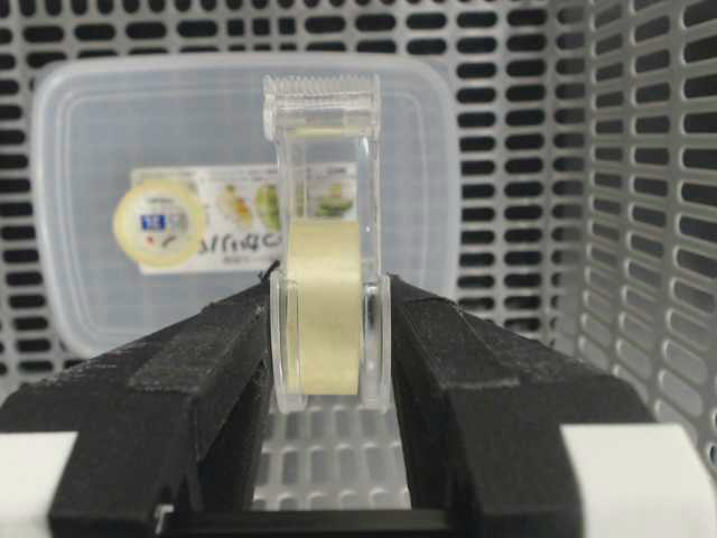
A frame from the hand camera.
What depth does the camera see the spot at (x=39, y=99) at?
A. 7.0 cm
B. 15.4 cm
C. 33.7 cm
C. 33.7 cm
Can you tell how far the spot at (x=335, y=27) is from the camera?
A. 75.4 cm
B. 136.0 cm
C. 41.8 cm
C. 41.8 cm
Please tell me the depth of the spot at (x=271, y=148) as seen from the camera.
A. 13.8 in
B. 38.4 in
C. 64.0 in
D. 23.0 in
A. 13.8 in
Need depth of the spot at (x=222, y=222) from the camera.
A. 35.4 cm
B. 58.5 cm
A. 35.4 cm
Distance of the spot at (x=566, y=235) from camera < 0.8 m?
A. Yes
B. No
A. Yes
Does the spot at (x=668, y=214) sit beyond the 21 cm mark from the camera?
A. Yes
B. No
A. Yes
